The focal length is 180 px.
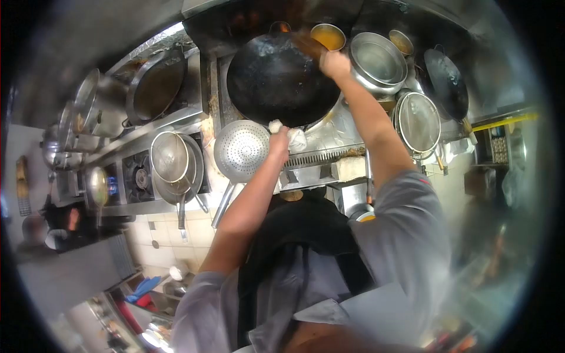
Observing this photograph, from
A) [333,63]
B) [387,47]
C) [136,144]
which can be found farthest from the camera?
[136,144]

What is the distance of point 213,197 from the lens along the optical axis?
83.1 cm

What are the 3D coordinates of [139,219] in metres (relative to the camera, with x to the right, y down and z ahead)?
(-1.563, 0.594, 1.599)

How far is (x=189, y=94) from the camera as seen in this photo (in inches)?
28.32

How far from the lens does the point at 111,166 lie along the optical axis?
0.868m

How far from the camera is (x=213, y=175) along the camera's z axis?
77.1 centimetres

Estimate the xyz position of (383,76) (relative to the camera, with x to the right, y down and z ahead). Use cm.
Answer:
(57.4, -48.8, 74.0)

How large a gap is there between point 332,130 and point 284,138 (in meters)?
0.369

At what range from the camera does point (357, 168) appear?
71.4 centimetres

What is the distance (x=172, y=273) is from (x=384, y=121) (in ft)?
6.342

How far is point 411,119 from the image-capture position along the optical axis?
55.2 cm

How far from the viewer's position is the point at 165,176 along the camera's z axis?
0.781 meters

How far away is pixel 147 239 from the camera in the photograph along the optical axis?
161.6 cm

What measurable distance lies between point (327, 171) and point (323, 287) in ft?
1.888

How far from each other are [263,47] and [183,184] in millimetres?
707

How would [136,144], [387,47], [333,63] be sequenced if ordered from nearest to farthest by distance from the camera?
[333,63] < [387,47] < [136,144]

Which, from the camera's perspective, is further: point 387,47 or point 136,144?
point 136,144

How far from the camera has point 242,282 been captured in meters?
0.235

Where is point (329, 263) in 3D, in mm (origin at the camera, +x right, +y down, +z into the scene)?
(75, 130, 216)

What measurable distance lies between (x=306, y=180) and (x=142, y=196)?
3.186ft

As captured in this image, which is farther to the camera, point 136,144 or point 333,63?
point 136,144

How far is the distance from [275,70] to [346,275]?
0.738m
